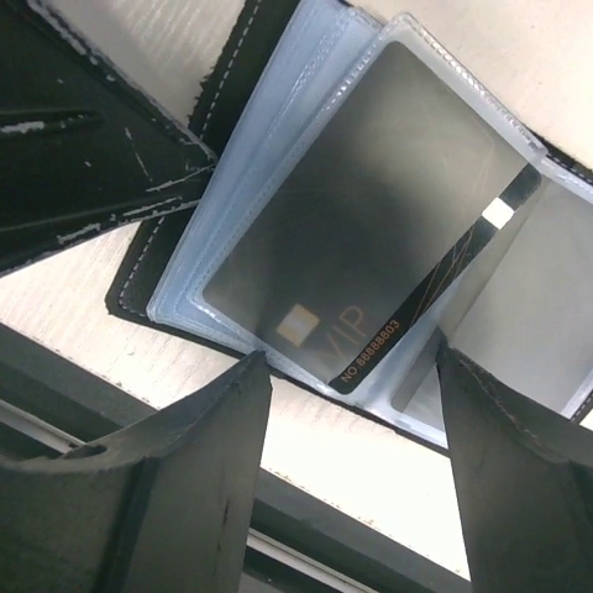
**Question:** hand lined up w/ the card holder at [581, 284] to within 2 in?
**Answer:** no

